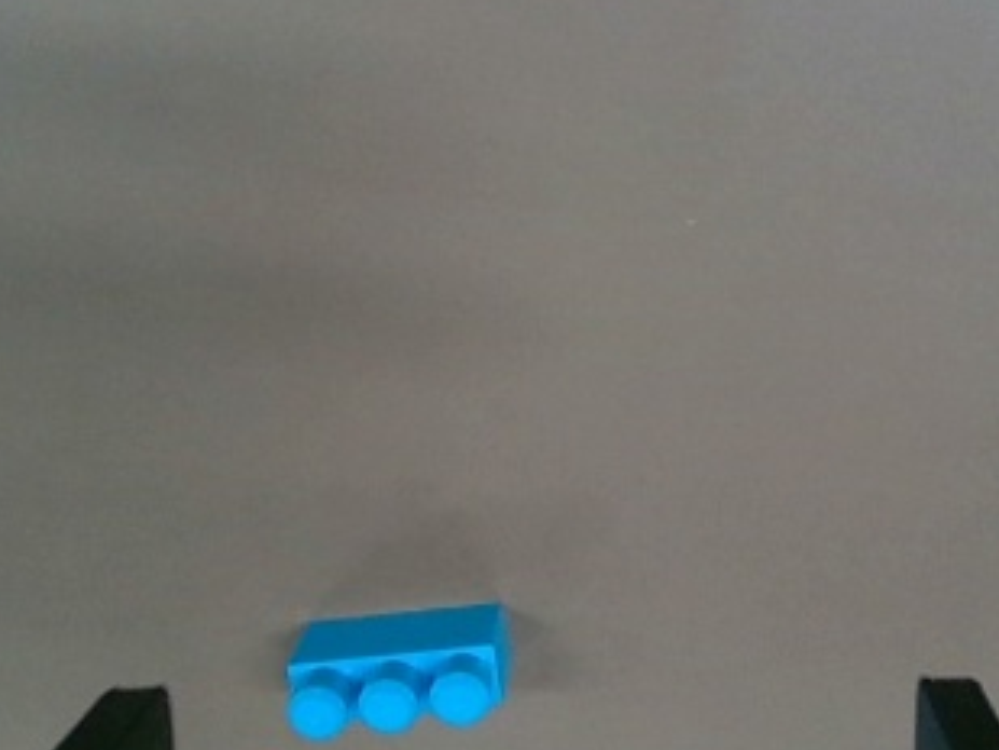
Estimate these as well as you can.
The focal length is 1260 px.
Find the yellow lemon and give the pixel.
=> Yellow lemon not visible.
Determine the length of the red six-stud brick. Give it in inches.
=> Not in view.
